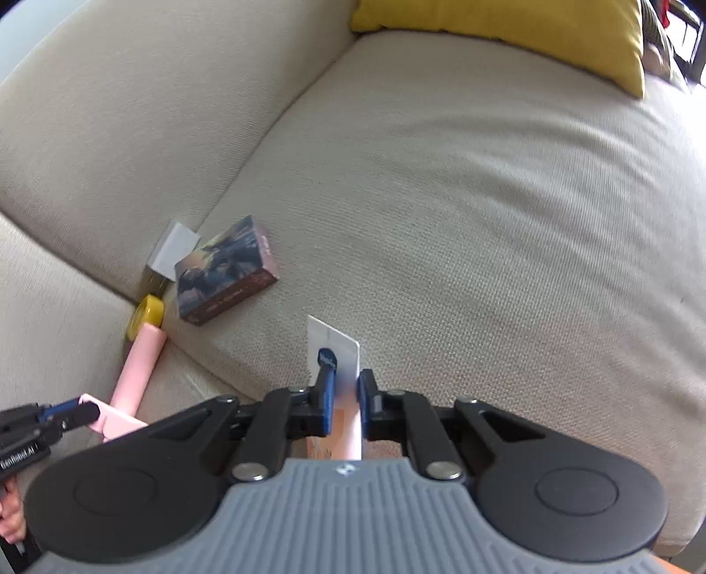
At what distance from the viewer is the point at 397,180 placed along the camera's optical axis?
250 mm

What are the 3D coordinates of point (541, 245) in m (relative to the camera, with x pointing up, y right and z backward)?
(0.038, 0.138, -0.204)

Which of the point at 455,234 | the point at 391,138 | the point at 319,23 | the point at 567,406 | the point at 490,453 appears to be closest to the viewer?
the point at 490,453

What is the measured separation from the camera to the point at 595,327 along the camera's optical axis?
0.582 ft

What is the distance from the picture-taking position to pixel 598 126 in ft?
0.748

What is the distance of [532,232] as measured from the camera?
20.8 cm

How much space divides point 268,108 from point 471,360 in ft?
1.159

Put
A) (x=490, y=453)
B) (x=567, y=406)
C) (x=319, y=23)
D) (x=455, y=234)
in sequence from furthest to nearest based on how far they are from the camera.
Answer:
(x=319, y=23) → (x=455, y=234) → (x=567, y=406) → (x=490, y=453)

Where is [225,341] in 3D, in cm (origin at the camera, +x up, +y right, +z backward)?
(-3.4, -9.5, -24.2)

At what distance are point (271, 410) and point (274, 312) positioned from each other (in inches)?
6.32

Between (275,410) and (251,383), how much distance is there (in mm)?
157

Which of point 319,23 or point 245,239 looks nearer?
point 245,239

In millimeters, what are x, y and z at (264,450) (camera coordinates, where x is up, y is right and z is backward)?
(-32, -18, -62)

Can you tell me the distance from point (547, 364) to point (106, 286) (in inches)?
15.62

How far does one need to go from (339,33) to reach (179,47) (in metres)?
0.247

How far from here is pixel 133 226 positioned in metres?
0.274

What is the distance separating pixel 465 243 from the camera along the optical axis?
8.59 inches

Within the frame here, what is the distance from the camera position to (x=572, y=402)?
16.7 centimetres

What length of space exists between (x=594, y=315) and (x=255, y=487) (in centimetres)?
22.8

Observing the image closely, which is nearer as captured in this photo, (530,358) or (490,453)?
(490,453)

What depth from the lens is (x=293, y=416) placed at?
8.7cm

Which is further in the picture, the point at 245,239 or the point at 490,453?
the point at 245,239

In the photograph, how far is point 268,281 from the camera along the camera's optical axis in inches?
9.52
